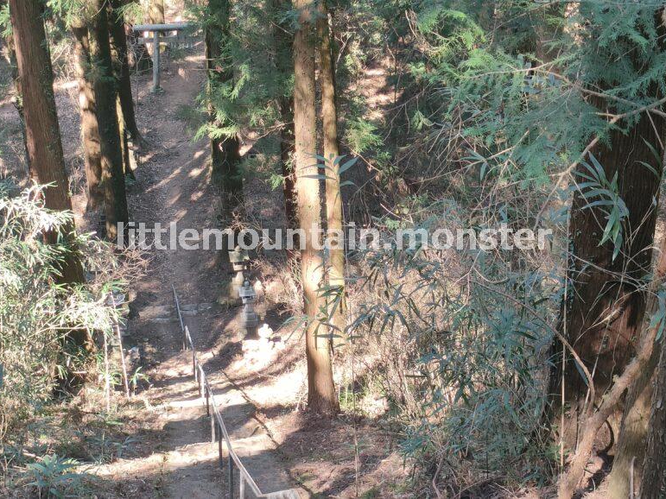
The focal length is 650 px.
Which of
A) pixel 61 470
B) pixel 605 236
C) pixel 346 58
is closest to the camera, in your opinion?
pixel 605 236

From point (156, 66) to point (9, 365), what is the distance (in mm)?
22213

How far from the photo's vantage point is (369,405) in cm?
948

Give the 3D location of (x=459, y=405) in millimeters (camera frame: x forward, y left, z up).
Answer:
(5530, -1079, -1335)

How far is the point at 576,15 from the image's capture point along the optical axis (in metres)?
4.00

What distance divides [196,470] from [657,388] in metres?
5.19

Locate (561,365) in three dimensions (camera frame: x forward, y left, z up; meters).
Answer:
(5.08, -1.80, -0.91)

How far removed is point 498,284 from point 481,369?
0.67m

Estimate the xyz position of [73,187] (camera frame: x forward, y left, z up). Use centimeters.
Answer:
(2271, 908, 216)

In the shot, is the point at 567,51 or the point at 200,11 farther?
the point at 200,11

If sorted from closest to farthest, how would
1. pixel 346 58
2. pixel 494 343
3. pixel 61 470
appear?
1. pixel 494 343
2. pixel 61 470
3. pixel 346 58

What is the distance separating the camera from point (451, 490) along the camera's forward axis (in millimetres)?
5144

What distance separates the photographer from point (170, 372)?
13.9m

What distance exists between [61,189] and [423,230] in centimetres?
625

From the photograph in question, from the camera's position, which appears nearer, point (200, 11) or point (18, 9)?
point (18, 9)

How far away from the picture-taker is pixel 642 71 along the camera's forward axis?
4439 mm

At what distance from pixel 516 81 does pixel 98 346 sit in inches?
411

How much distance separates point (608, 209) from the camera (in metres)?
4.72

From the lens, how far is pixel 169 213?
68.9 ft

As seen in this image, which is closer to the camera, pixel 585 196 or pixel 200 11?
pixel 585 196

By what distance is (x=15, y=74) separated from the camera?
51.3 ft

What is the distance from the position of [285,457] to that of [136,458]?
1.83m

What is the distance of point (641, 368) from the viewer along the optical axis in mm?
4003
